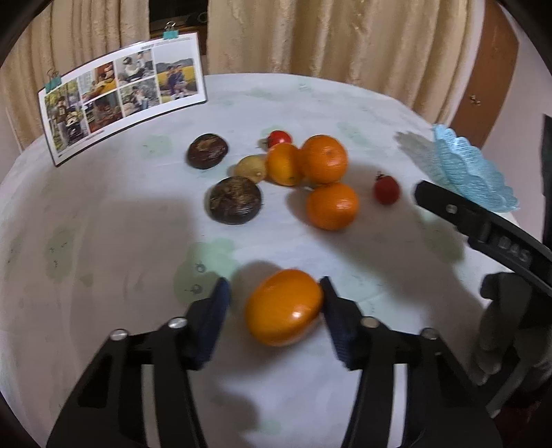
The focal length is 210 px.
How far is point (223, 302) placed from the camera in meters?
0.101

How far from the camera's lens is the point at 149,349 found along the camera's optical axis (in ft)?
0.198

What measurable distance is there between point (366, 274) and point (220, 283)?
102mm

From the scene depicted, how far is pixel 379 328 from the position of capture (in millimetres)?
69

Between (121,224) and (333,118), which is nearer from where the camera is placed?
(121,224)

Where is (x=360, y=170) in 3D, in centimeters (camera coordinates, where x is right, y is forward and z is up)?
(9.7, 21.9, 6.4)

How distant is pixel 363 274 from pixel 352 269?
0.033 ft

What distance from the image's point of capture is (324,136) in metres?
0.150

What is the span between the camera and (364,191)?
0.198 meters

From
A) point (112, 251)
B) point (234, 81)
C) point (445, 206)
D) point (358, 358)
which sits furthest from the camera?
point (234, 81)

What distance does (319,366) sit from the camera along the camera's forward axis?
0.336 feet

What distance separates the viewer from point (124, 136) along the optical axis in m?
0.233

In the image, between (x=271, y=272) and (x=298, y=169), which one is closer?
(x=271, y=272)

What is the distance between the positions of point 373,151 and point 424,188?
0.537 ft

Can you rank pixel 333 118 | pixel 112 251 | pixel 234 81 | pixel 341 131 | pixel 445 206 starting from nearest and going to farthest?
pixel 445 206, pixel 112 251, pixel 341 131, pixel 333 118, pixel 234 81

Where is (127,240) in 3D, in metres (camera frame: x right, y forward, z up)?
(-0.115, 0.137, -0.010)

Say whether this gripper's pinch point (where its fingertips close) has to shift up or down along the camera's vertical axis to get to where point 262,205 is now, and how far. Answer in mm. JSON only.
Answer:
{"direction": "up", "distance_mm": 51}

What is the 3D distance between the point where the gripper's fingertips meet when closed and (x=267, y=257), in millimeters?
20

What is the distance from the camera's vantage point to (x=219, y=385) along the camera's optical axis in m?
0.090

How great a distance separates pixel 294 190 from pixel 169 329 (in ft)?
0.494

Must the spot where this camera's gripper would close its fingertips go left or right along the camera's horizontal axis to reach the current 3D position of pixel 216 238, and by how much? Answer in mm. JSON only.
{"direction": "left", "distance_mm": 41}

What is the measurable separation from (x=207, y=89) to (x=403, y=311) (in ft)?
1.510

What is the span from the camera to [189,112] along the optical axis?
0.919 ft

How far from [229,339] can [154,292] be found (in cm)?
5.7

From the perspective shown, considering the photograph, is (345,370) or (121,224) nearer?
(345,370)

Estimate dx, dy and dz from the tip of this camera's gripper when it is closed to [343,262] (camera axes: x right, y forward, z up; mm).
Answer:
(50, 16, 9)

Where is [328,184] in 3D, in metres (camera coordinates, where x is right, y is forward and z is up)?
(0.041, 0.154, 0.032)
